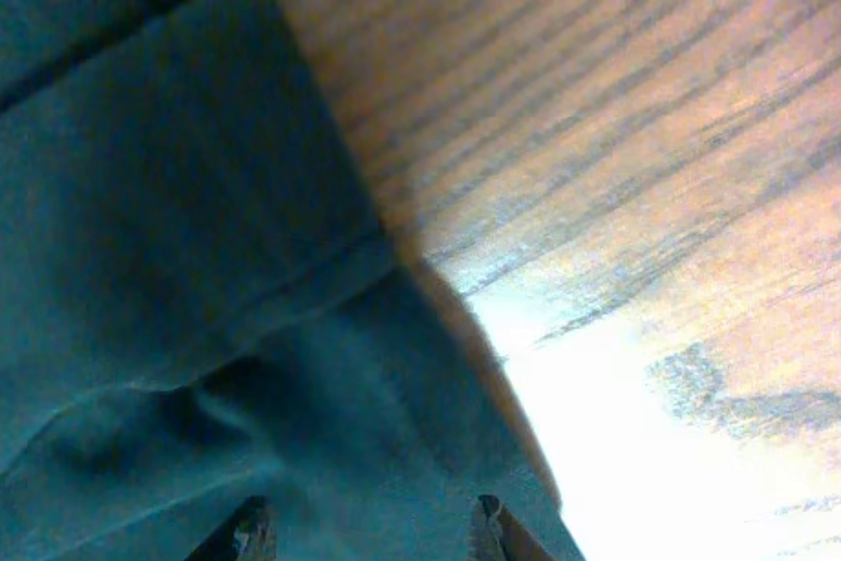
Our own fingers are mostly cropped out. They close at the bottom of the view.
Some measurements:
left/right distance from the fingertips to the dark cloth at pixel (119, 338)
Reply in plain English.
It comes to 5.1 centimetres left.
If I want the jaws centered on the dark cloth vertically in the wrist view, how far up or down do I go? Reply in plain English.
Around 1.9 centimetres up, I think.
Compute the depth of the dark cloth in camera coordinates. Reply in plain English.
The camera is 11.9 centimetres from the dark cloth.
